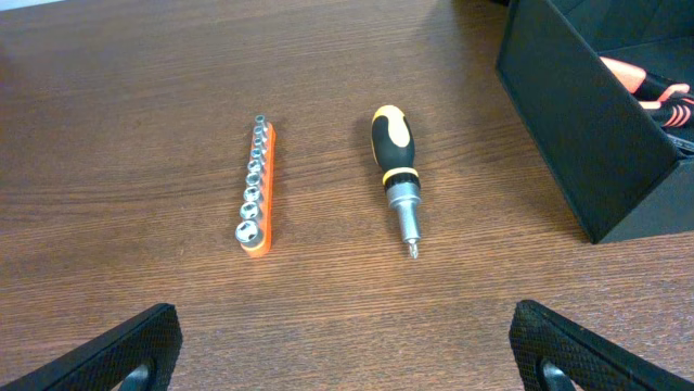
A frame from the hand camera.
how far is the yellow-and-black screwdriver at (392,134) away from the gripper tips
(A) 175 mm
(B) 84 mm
A
